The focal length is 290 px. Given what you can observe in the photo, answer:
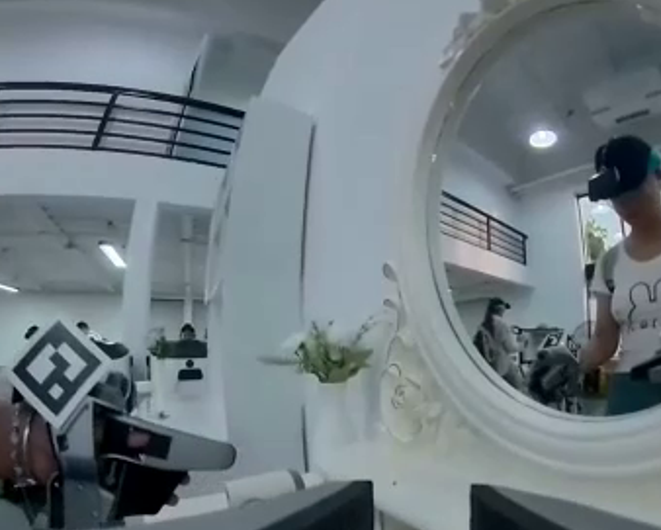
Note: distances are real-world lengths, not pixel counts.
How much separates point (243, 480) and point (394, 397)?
0.274 meters

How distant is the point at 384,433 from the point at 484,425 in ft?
0.755

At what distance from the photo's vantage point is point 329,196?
2.982 feet

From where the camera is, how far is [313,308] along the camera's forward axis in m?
0.907

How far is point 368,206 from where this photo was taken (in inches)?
26.48

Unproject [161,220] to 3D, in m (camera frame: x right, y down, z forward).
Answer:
(-1.798, -0.517, 3.194)

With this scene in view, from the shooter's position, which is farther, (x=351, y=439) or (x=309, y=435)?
(x=309, y=435)

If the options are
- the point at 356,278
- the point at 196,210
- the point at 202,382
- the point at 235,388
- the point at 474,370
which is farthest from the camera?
the point at 196,210

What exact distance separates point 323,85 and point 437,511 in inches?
55.87

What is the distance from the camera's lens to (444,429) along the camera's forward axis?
1.122 ft

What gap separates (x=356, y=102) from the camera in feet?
2.808

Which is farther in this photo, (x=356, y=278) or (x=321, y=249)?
(x=321, y=249)

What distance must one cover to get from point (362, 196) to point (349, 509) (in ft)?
2.242

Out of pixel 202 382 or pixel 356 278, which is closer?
pixel 356 278

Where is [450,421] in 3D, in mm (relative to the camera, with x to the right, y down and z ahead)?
(156, 211, 336)

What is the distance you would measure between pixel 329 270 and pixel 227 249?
34.9cm

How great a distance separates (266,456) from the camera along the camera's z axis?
83.1 cm

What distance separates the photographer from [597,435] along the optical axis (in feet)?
0.536

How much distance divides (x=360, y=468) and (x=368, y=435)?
6.09 inches

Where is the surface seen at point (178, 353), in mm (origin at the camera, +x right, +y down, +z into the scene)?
(-1058, 548, 1969)

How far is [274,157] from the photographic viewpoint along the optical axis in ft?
3.601

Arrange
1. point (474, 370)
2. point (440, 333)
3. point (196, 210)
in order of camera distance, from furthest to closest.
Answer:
point (196, 210), point (440, 333), point (474, 370)

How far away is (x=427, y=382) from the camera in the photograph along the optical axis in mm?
387
